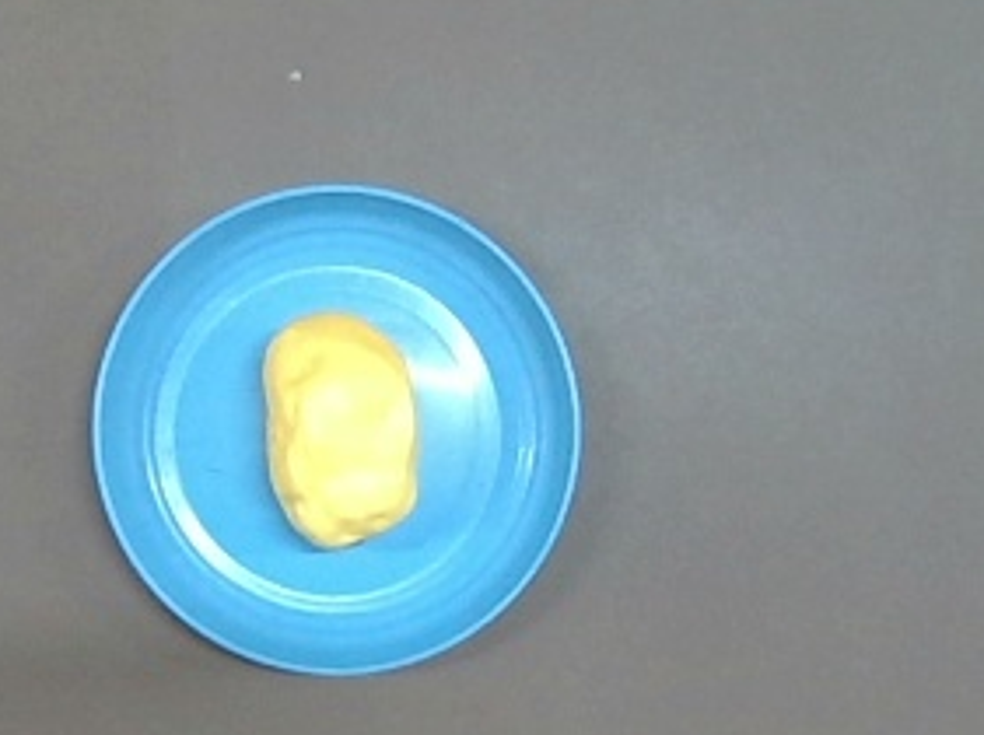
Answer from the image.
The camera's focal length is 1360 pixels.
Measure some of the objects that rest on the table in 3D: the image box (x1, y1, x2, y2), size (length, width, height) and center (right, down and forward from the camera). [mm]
blue plate: [95, 186, 581, 676]; [193, 192, 18]; [-63, 27, 560] mm

